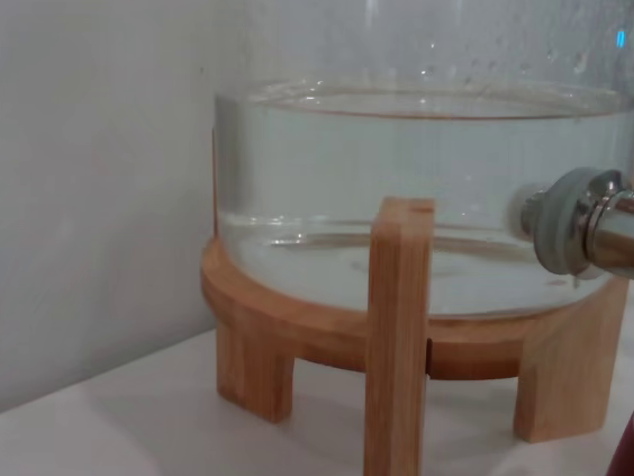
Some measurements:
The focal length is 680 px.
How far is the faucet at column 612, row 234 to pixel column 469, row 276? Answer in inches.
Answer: Roughly 1.7in
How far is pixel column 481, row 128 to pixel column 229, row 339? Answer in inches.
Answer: Roughly 7.0in
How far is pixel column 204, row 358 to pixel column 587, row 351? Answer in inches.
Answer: Roughly 7.9in
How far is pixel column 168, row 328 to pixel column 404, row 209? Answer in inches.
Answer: Roughly 10.4in
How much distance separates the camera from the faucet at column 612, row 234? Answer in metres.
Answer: Roughly 0.190m
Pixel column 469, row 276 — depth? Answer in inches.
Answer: Roughly 8.5in
